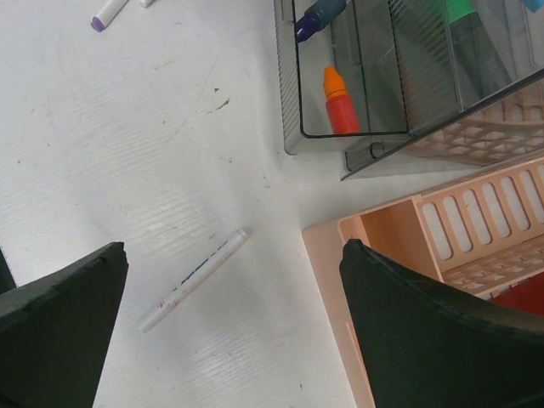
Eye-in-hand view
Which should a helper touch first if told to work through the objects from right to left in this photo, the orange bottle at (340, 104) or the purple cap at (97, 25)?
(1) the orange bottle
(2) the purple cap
1
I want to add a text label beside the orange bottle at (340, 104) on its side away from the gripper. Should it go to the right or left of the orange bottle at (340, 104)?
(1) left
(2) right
2
